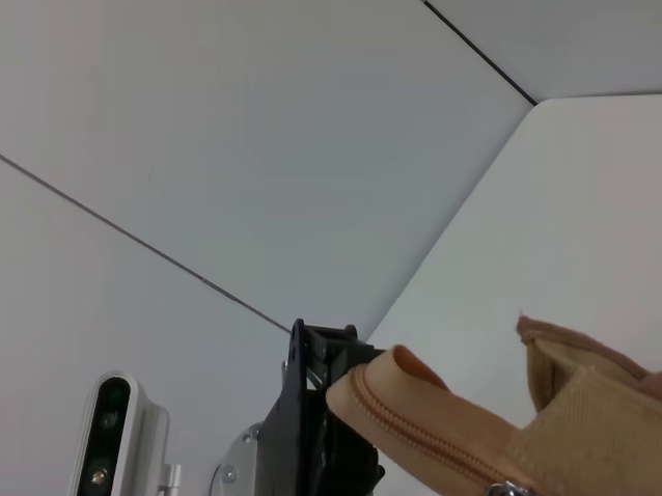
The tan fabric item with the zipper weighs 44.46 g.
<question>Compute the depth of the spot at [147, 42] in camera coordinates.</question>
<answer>0.652 m</answer>
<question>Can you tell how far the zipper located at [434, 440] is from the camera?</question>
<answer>0.160 m</answer>
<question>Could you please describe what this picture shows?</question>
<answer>A black gripper holds the edge of a tan fabric item with a zipper, in front of plain pale grey and white panels, with a white camera-like device at the lower left.</answer>
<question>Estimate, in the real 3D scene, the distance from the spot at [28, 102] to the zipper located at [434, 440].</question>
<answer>0.607 m</answer>
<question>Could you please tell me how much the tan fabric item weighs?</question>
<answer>44.46 g</answer>
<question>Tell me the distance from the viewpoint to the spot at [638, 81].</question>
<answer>0.592 m</answer>
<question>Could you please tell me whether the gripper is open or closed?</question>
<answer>Closed on the tan fabric</answer>
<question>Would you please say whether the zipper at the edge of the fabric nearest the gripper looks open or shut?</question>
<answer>It looks shut</answer>
